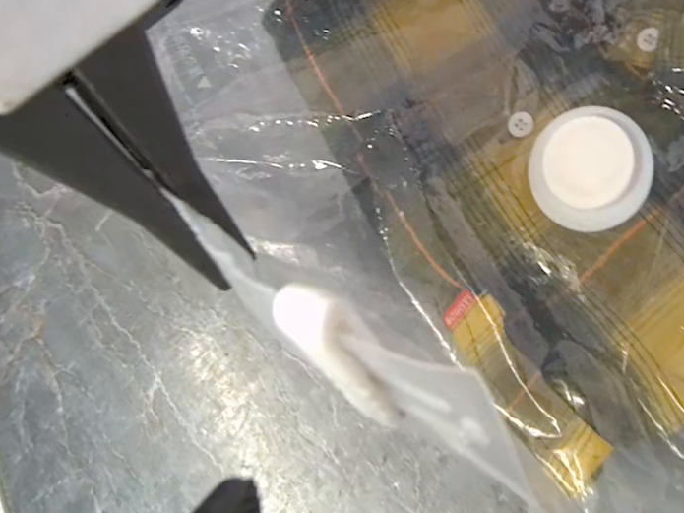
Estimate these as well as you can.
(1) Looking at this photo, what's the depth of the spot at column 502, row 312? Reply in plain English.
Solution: The camera is separated from the spot at column 502, row 312 by 11.7 inches.
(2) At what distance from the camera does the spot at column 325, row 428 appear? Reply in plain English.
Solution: The depth of the spot at column 325, row 428 is 13.3 inches.
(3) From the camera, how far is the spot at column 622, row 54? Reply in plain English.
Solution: The distance between the lens and the spot at column 622, row 54 is 11.1 inches.
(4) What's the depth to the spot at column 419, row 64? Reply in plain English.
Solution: Relative to the camera, the spot at column 419, row 64 sits at a depth of 13.3 inches.
